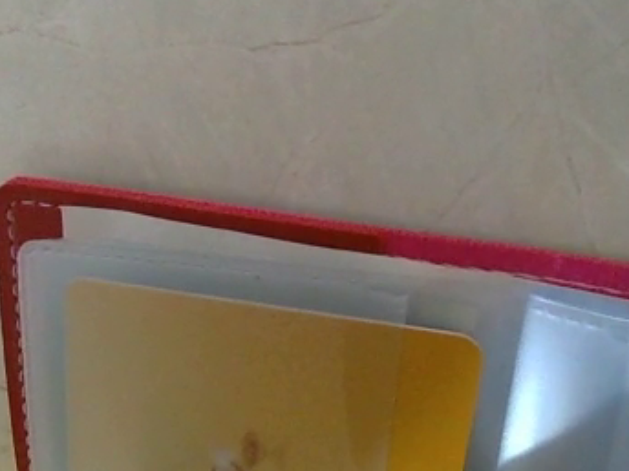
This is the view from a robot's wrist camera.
3D distance between the surface at <74, 254> and the surface at <134, 77>:
3 centimetres
the surface at <487, 75> depth estimate:
8 centimetres
camera-to-surface at <74, 254> distance:
10 centimetres
viewer distance to the surface at <165, 90>:
10 centimetres
the surface at <134, 77> depth estimate:
10 centimetres
